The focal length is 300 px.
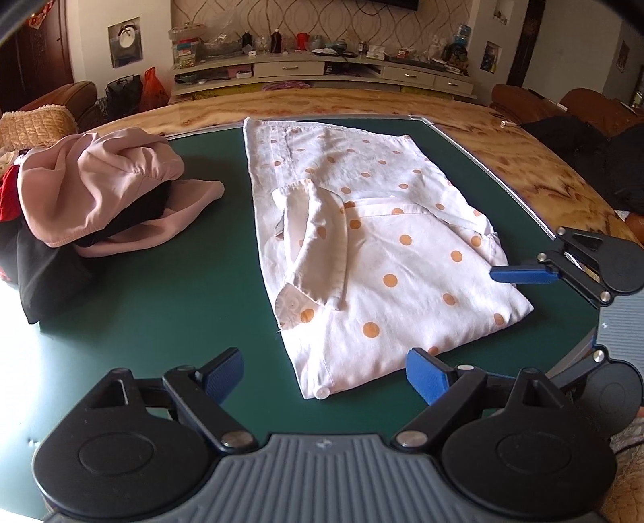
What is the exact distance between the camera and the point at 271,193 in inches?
13.61

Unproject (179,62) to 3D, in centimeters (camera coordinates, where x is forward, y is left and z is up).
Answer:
(136.6, 93.2, 138.1)

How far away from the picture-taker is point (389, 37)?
5.878 feet

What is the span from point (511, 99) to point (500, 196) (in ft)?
5.027

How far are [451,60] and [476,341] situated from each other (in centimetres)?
278.4

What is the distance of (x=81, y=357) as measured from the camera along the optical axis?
19.7 cm

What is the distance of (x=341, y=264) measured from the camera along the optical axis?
10.20 inches

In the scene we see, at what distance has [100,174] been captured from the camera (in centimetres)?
24.5

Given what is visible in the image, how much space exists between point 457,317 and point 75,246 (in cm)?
37.2

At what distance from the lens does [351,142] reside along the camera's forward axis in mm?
469

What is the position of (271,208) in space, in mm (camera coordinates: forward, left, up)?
(321, 60, 77)

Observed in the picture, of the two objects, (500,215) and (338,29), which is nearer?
(500,215)

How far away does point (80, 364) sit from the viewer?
19.3 centimetres

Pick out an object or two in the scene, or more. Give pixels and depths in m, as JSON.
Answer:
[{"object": "dotted shirt", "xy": [374, 250], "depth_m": 0.277}]

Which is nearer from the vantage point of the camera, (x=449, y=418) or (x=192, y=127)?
(x=449, y=418)

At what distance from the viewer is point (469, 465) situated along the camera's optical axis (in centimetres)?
4.8

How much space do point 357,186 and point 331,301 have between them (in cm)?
20.6

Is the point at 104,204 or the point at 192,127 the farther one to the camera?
the point at 192,127
